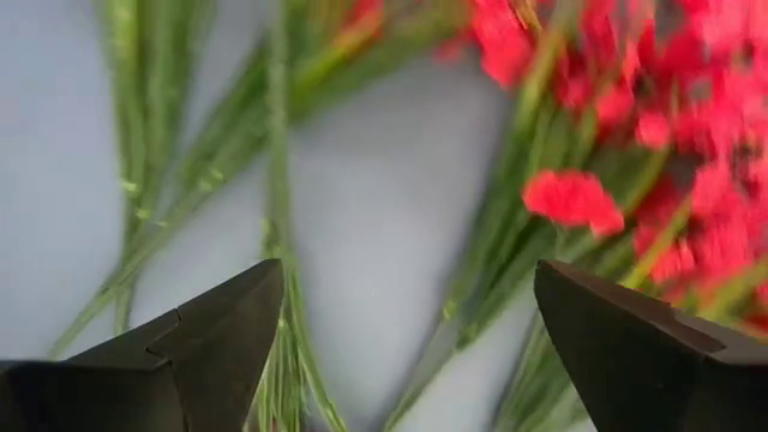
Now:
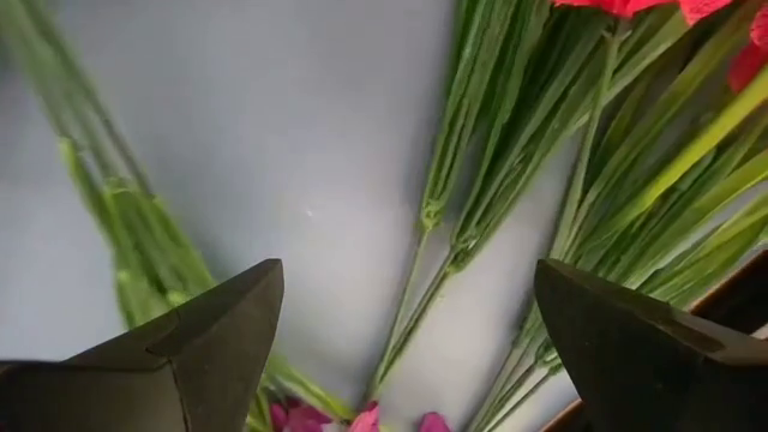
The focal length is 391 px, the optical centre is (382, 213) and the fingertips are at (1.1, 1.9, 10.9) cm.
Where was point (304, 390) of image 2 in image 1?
[332, 422]
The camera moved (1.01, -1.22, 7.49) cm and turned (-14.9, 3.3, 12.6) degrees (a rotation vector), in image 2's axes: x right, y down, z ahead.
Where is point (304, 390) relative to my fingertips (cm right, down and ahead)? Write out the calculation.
Same point in image 1: (332, 422)
Lens distortion: small
With the camera's turn undone = (332, 422) rotated by (14.9, -3.3, -12.6) degrees = (347, 314)
Parallax in y = 314 - 390 = -76 px
Pixels from centre = 314 - 213 = 101 px
Depth = (focal length * move down - pixels from centre * move ahead) / parallax = (391 * (-1.22) - 101 * 7.49) / (-76) = (-477.02 - 756.49) / (-76) = -1233.51 / (-76) = 16.2 cm
Right of the camera = (x - centre x) * depth / focal length = (304 - 382) * 16.2 / 391 = -3.2 cm
Down from the camera = (y - centre y) * depth / focal length = (390 - 213) * 16.2 / 391 = 7.3 cm
From the fingertips = (right, down, depth) - fingertips = (-3.2, 7.3, 16.2) - (1.1, 1.9, 10.9) = (-4.3, 5.4, 5.3) cm
Between the fingers? no
